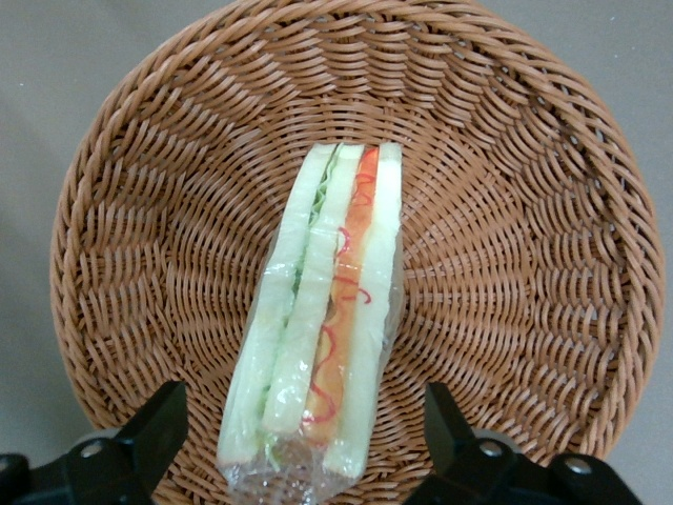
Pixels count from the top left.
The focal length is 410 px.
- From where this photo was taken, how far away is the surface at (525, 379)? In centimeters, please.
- 22.7 centimeters.
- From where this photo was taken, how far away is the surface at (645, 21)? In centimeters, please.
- 21.1 centimeters.
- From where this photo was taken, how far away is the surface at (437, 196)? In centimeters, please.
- 22.3 centimeters.
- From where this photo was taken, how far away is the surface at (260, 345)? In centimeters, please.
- 14.2 centimeters.
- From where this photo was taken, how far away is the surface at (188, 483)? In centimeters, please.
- 22.8 centimeters.
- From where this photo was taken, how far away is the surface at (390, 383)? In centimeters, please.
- 24.5 centimeters.
